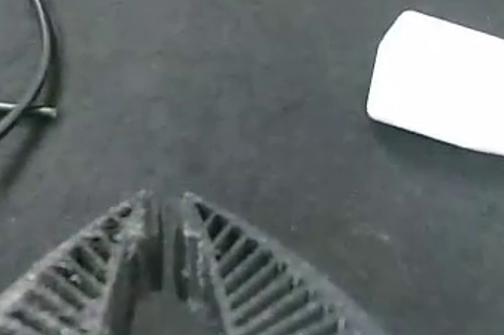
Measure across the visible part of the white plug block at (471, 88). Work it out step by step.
True size: about 3.3 cm
Edge pixels: (454, 143), (488, 35)
Size in the image = sqrt((488 - 454)^2 + (143 - 35)^2) = 113 px
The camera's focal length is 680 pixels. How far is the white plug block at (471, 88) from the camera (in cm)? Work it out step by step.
Distance = focal length * true size / size in the image = 680 * 3.3 / 113 = 19.9 cm
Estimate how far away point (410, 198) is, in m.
0.195
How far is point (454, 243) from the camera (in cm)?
18.9
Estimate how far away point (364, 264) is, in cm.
18.7
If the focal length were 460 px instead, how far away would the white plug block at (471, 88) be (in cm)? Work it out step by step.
Distance = focal length * true size / size in the image = 460 * 3.3 / 113 = 13.4 cm
